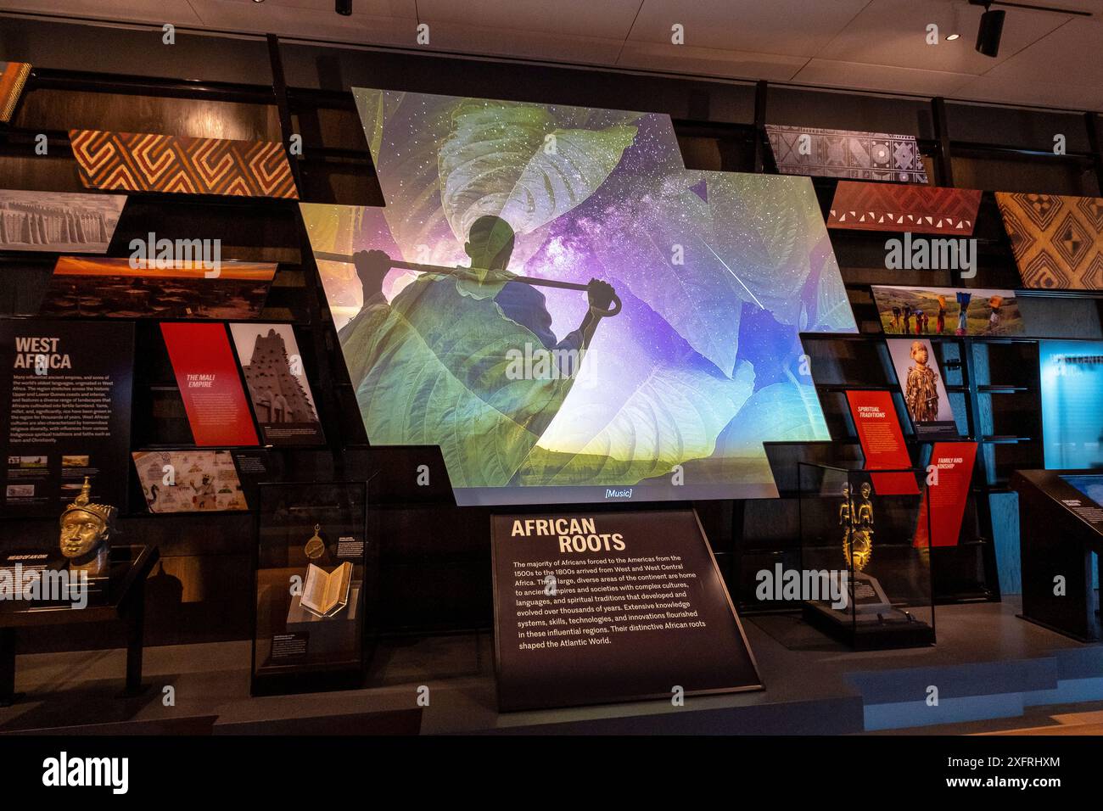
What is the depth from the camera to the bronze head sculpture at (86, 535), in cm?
229.5
